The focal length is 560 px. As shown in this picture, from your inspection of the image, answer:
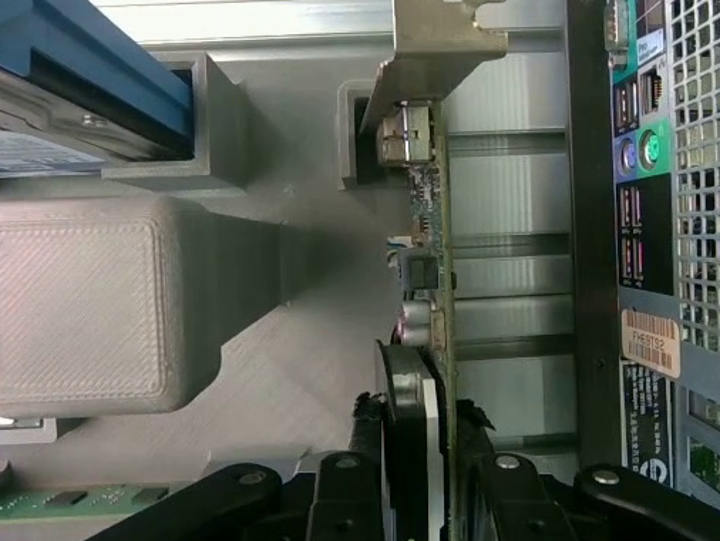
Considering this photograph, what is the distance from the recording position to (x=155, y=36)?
0.705 feet

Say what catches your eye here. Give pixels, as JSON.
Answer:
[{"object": "gpu", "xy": [431, 228]}]

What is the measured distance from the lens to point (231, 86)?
193mm

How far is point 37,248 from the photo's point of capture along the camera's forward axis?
0.07 m

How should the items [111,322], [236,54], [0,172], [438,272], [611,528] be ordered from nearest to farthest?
[111,322] < [611,528] < [438,272] < [0,172] < [236,54]

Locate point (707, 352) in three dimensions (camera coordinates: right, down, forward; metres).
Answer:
(0.094, 0.022, 0.146)

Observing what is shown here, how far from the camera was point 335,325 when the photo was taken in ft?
0.71

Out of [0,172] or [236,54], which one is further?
[236,54]

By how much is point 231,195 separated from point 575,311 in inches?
5.31

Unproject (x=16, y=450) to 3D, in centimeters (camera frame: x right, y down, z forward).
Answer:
(-12.8, 6.7, 21.7)

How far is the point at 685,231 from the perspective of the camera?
153mm

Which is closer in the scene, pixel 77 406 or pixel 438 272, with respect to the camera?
pixel 77 406

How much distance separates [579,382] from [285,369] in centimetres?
11.0

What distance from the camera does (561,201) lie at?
0.701ft

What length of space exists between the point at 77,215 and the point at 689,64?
154 millimetres

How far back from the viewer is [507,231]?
0.707 ft

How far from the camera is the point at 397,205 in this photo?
0.700ft

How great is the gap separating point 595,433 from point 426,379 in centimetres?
10.0
